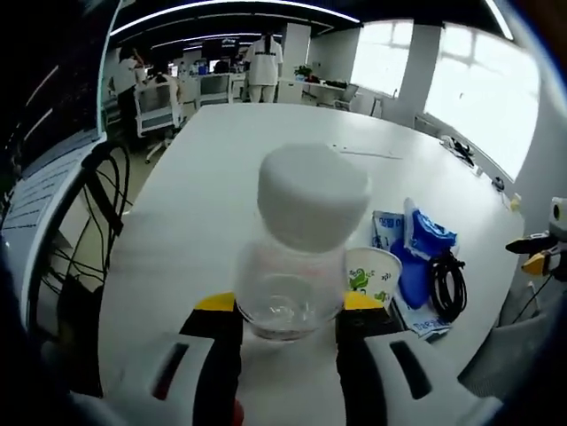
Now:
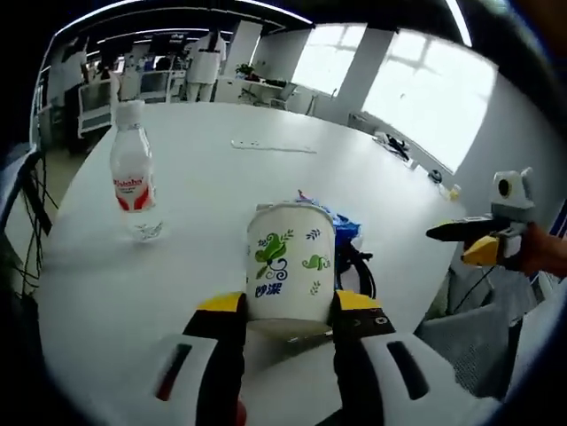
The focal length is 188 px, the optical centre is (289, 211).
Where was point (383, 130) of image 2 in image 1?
[447, 133]
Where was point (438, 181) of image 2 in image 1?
[501, 189]
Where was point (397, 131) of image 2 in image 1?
[460, 135]
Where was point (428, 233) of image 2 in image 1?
[507, 247]
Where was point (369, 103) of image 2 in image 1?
[430, 104]
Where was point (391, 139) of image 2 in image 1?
[456, 143]
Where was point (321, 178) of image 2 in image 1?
[411, 186]
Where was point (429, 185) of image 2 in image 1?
[493, 194]
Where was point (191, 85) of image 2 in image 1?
[253, 87]
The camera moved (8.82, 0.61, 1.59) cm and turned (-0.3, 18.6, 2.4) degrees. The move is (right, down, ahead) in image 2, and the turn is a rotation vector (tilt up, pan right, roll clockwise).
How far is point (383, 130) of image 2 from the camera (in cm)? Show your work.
In image 1: (447, 133)
Lens distortion: too large to triangulate
Depth by eye ≈ 232.8 cm
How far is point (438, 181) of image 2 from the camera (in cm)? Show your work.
In image 1: (501, 189)
Lens distortion: too large to triangulate
Depth by eye ≈ 123.5 cm
